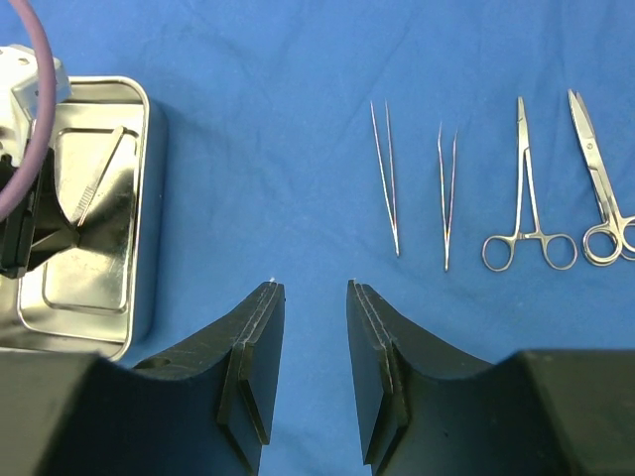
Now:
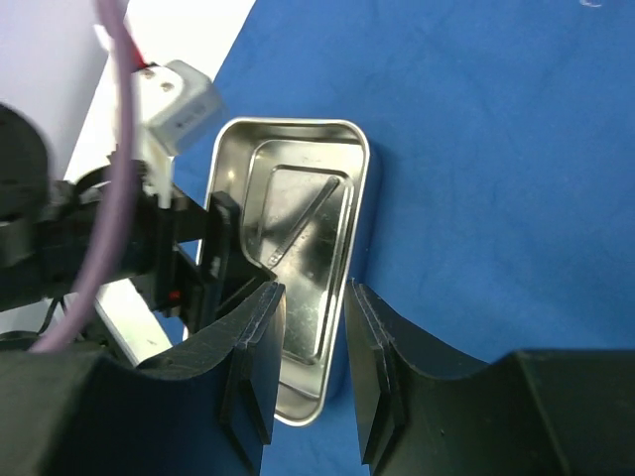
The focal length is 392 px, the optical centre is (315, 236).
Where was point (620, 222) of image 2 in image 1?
[339, 150]
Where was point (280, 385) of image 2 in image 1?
[91, 340]
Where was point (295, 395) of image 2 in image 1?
[107, 345]
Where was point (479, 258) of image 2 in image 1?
[252, 189]
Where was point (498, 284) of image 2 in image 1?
[268, 207]
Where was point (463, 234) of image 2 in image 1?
[238, 172]
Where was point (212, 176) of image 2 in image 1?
out of view
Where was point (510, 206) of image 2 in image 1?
[269, 146]
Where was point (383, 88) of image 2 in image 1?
[160, 54]
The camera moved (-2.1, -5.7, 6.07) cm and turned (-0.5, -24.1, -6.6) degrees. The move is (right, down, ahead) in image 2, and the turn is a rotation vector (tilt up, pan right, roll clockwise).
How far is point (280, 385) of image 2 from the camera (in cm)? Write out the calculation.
Same point in image 1: (91, 340)
Lens distortion: small
With the camera's turn undone = (91, 340) rotated by (0.5, 24.1, 6.6) degrees = (268, 309)
Parallax in y = 309 - 385 = -76 px
Pixels from centre = 309 - 236 = 73 px
Depth = (focal length * move down - pixels from centre * move ahead) / parallax = (392 * (-5.7) - 73 * 6.07) / (-76) = (-2234.4 - 443.11) / (-76) = -2677.51 / (-76) = 35.2 cm
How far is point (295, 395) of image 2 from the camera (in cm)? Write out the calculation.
Same point in image 1: (107, 345)
Lens distortion: small
With the camera's turn undone = (107, 345) rotated by (0.5, 24.1, 6.6) degrees = (279, 316)
Parallax in y = 316 - 395 = -79 px
Pixels from centre = 316 - 236 = 80 px
Depth = (focal length * move down - pixels from centre * move ahead) / parallax = (392 * (-5.7) - 80 * 6.07) / (-79) = (-2234.4 - 485.6) / (-79) = -2720 / (-79) = 34.4 cm
